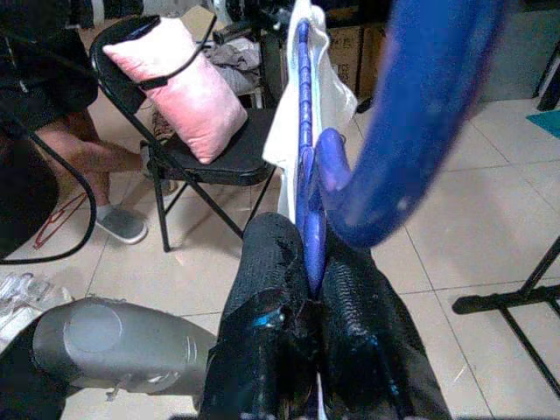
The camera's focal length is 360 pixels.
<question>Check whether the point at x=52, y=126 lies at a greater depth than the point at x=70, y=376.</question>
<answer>yes</answer>
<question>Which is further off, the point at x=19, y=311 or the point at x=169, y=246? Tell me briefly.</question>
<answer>The point at x=169, y=246 is more distant.</answer>
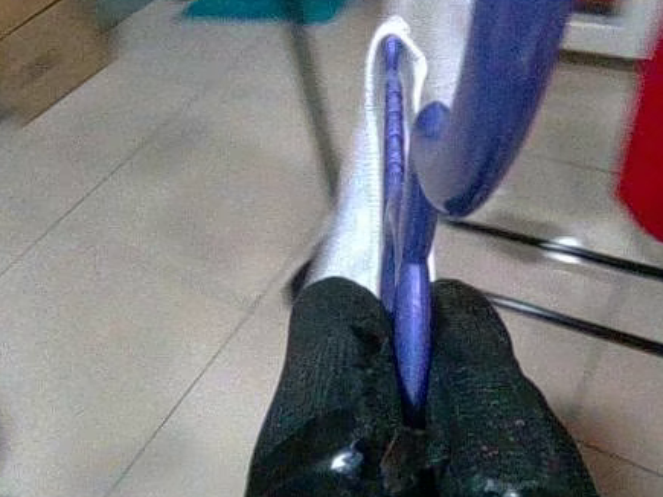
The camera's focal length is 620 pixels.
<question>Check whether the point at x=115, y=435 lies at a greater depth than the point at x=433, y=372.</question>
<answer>yes</answer>
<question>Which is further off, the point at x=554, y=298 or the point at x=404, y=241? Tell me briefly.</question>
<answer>The point at x=554, y=298 is more distant.</answer>
